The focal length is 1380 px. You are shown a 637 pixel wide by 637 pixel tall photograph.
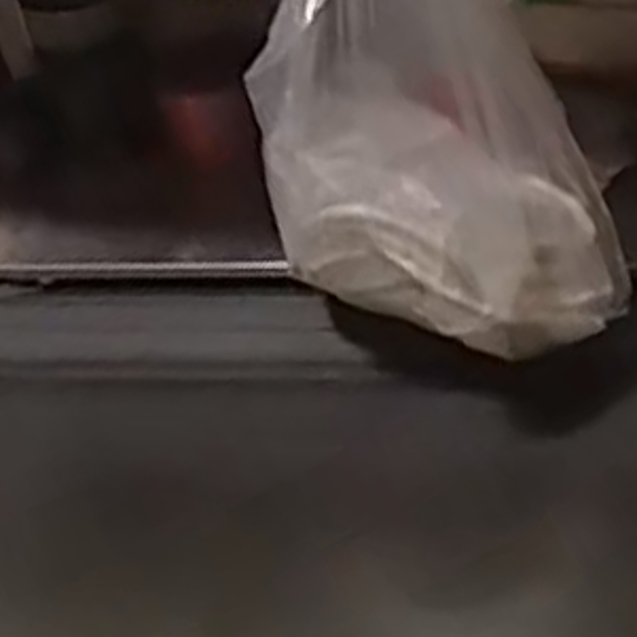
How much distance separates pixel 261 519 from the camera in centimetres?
85.7

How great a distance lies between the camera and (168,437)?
87.7 cm

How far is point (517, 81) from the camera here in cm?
71.1

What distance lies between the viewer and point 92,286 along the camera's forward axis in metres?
0.985

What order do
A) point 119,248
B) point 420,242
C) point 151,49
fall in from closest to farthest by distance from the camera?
1. point 420,242
2. point 119,248
3. point 151,49

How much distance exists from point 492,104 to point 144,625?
396 mm

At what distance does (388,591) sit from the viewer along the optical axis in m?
0.827

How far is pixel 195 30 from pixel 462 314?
0.441 m

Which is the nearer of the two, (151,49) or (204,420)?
(204,420)

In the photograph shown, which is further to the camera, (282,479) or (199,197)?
(199,197)

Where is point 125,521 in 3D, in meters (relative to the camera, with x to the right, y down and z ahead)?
(-0.119, 0.126, 0.889)

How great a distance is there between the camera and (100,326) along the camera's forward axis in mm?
964

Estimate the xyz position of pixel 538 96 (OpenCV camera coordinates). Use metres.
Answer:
(0.117, -0.118, 0.722)

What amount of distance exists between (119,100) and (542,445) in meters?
0.478

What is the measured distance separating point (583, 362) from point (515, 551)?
11.9cm

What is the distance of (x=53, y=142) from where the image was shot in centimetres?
113.0

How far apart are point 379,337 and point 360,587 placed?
6.05 inches

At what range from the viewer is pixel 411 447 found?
2.718ft

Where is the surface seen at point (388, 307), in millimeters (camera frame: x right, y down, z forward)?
(40, -6, 785)

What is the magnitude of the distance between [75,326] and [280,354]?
0.167 meters

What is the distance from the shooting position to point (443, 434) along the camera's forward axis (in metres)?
0.825

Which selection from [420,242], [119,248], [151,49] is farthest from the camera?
[151,49]

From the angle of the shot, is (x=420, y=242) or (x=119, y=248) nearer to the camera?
(x=420, y=242)
